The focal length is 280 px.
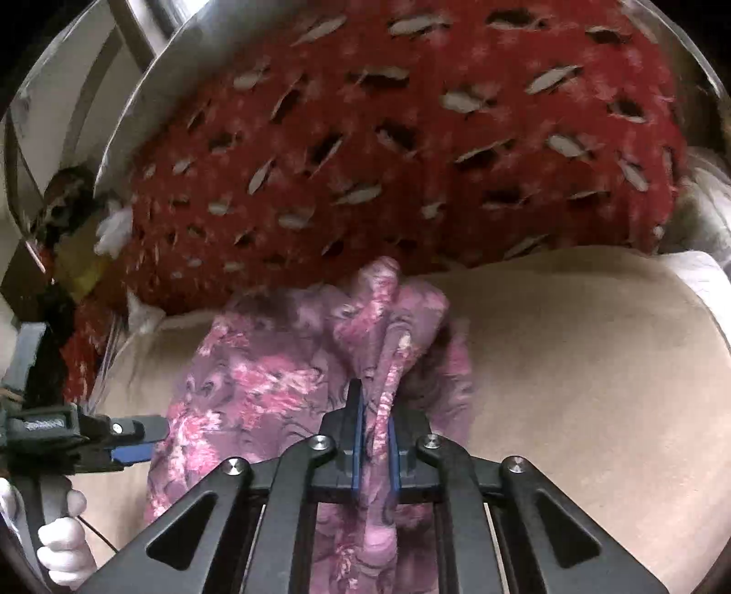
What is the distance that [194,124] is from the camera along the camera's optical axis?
22.3 cm

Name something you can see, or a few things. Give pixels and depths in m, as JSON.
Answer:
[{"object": "red blanket", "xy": [410, 137], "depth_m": 0.207}, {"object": "tan cushion", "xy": [594, 366], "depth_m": 0.127}]

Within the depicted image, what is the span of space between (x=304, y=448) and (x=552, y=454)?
0.127 metres

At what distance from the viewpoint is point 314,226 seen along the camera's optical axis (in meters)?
0.304

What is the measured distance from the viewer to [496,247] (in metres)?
0.266

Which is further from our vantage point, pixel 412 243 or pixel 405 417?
pixel 412 243

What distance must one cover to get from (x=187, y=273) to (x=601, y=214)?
1.986 feet

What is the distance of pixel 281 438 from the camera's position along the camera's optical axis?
0.133 meters

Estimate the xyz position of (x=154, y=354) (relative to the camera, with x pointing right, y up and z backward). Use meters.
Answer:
(-0.415, -0.083, -0.424)

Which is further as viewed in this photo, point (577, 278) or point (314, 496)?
point (577, 278)

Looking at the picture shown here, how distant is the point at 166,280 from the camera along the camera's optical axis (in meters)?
0.469

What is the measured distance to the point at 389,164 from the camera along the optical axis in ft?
0.759

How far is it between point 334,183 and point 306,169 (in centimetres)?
3.2

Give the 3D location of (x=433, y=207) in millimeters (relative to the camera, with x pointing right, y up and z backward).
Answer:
(61, 100, -253)

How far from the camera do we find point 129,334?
588 millimetres

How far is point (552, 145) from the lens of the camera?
171mm

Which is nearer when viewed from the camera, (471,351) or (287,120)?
(471,351)

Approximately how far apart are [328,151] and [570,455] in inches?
11.70
